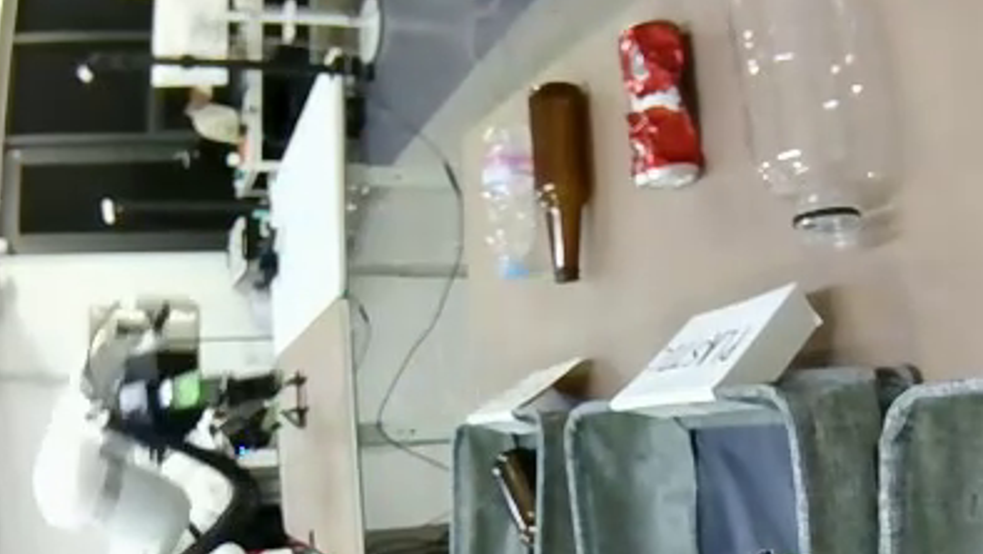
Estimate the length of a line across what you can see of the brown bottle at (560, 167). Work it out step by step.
Actual size ≈ 20.1 cm
Edges: (560, 83), (560, 280)
Size in the image = 280 - 83 = 197 px
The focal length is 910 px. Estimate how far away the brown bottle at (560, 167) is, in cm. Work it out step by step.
Depth = focal length × actual size / size in the image = 910 × 20.1 / 197 = 92.8 cm
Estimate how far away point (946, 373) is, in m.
0.462
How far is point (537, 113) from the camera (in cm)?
88.3
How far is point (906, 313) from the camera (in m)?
0.491
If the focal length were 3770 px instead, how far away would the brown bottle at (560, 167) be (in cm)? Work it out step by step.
Depth = focal length × actual size / size in the image = 3770 × 20.1 / 197 = 384.7 cm
